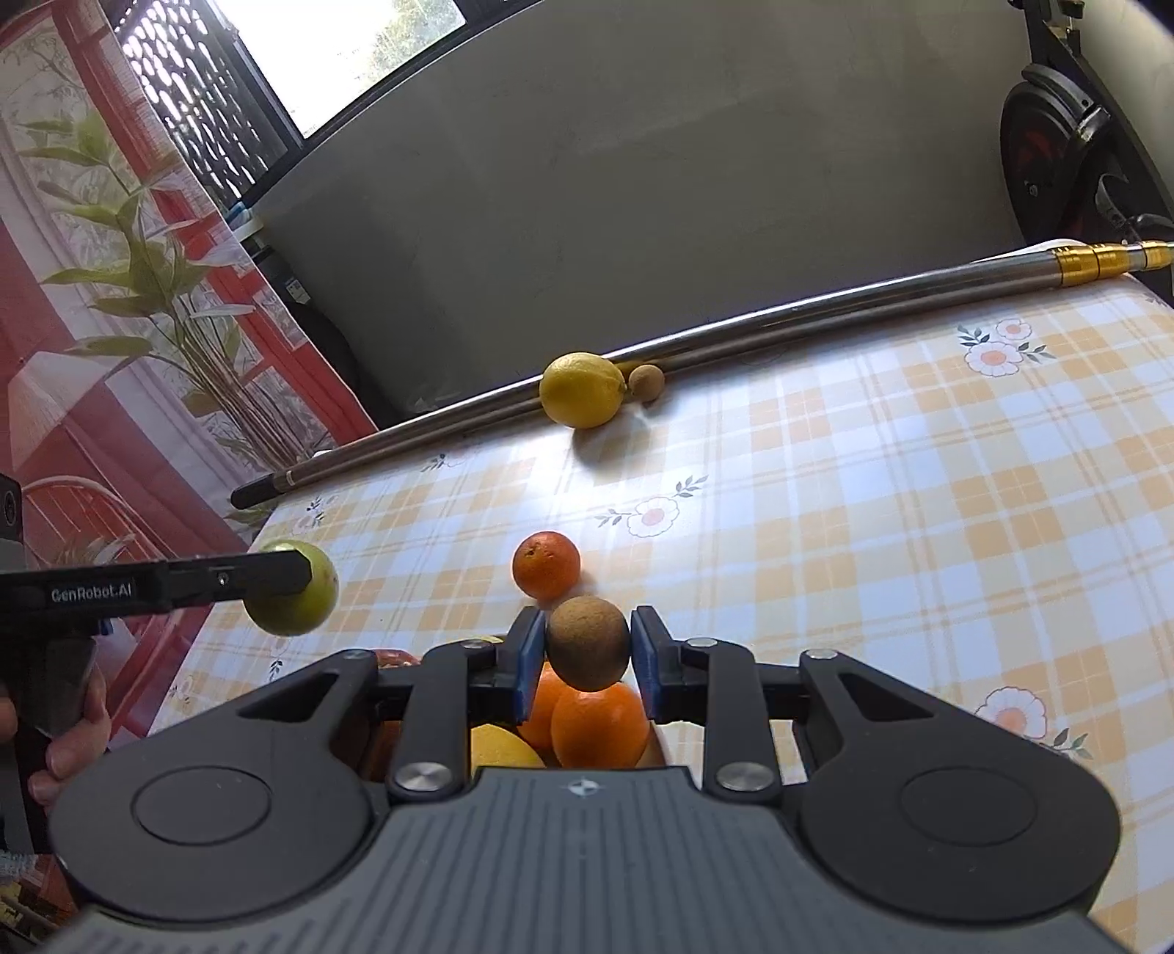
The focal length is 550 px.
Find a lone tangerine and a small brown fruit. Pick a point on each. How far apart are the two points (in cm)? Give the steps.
Lone tangerine: pixel (545, 565), depth ≈ 28.7 cm
Small brown fruit: pixel (646, 381), depth ≈ 39.2 cm
Offset across the image ≈ 13.4 cm
Depth offset = 39.2 - 28.7 = 10.5 cm
Distance = √(offset across the image² + depth offset²) = √(13.4² + 10.5²) = 17.0 cm
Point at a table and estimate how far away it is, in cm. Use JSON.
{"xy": [918, 477], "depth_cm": 24.1}
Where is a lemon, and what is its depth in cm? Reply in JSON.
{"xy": [582, 389], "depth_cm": 38.2}
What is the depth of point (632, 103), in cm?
106.1
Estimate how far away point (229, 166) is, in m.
1.470
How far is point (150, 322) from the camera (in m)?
0.710
